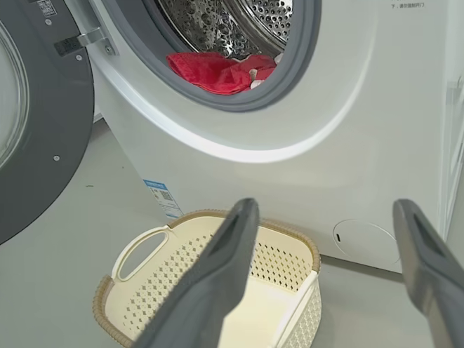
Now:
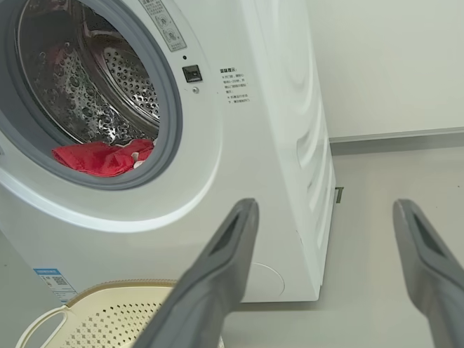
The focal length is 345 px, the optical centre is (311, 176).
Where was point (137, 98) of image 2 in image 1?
[257, 9]
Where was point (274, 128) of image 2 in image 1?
[448, 52]
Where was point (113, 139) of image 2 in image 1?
[229, 53]
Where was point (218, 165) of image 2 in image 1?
[356, 96]
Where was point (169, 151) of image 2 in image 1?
[295, 72]
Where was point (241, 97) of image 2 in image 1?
[413, 0]
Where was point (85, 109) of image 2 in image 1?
[204, 16]
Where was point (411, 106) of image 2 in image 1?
out of view
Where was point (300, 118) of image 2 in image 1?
out of view
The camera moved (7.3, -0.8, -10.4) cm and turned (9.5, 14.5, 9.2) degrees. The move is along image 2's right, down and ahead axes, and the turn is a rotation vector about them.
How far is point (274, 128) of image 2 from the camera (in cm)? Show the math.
In image 1: (448, 52)
Lens distortion: small
With the camera's turn undone = (448, 52) rotated by (-9.5, -14.5, -9.2) degrees = (336, 107)
Disparity in x = 336 − 274 = 62 px
Pixels from centre = 336 − 311 = 25 px
Depth = (focal length × move right − pixels from centre × move ahead) ÷ disparity = (345 × 7.3 − 25 × (-10.4)) ÷ 62 = (2518.5 − (-260)) ÷ 62 = 2778.5 ÷ 62 = 44.8 cm
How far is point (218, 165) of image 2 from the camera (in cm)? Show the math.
In image 1: (356, 96)
Lens distortion: small
With the camera's turn undone = (356, 96) rotated by (-9.5, -14.5, -9.2) degrees = (260, 155)
Disparity in x = 260 − 218 = 42 px
Pixels from centre = 260 − 311 = -51 px
Depth = (focal length × move right − pixels from centre × move ahead) ÷ disparity = (345 × 7.3 − (-51) × (-10.4)) ÷ 42 = (2518.5 − 530.4) ÷ 42 = 1988.1 ÷ 42 = 47.3 cm
